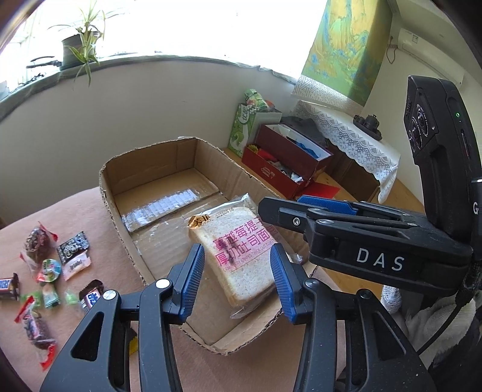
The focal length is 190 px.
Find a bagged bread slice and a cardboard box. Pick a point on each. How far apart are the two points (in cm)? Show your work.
Bagged bread slice: pixel (236, 242), depth ≈ 19.1 cm
Cardboard box: pixel (271, 138), depth ≈ 75.3 cm
Difference in the image plane ≈ 34.4 cm
Depth difference = 75.3 - 19.1 = 56.2 cm
Distance = sqrt(difference in the image plane^2 + depth difference^2) = sqrt(34.4^2 + 56.2^2) = 65.9 cm
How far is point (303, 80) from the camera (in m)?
0.84
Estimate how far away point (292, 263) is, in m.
0.09
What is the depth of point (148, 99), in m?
0.52
